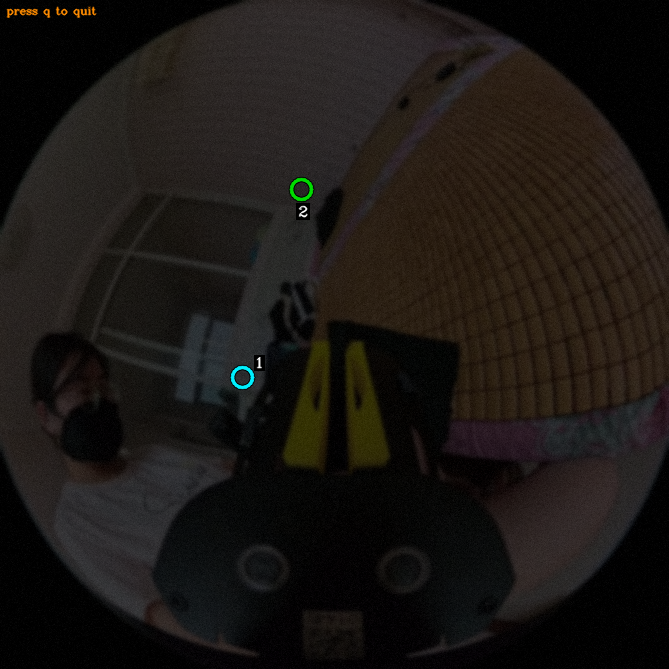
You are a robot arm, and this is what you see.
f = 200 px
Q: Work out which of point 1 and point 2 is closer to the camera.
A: Point 1.
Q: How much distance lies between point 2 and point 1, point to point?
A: 1738 millimetres.
